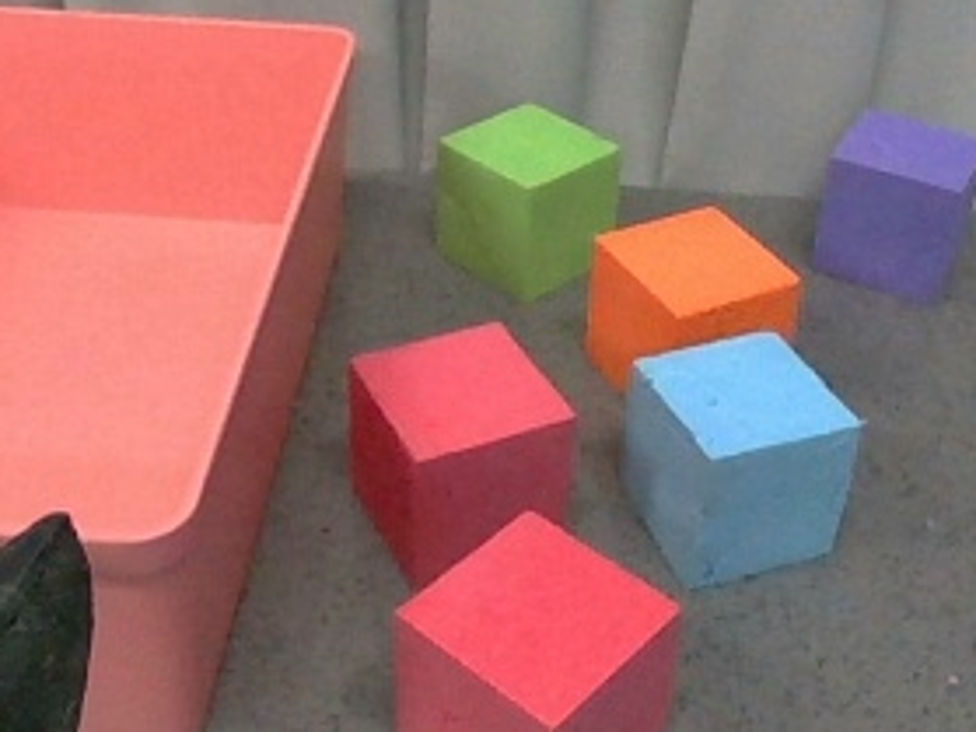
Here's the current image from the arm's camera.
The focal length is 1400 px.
Looking from the camera, where would a wedge on the pink cube near (540, 646) stop it from drifting sideways into the purple cube near (904, 173), left or right?
right
With view-space z negative in front of the camera, would the purple cube near (904, 173) or the pink cube near (540, 646) have a z of greater magnitude? Answer the purple cube near (904, 173) or the pink cube near (540, 646).
the purple cube
Suppose someone mistakenly exchanged the positions of the purple cube near (904, 173) and the pink cube near (540, 646). Would the purple cube near (904, 173) end up on the left or right of the pink cube near (540, 646) from this camera's view?
left
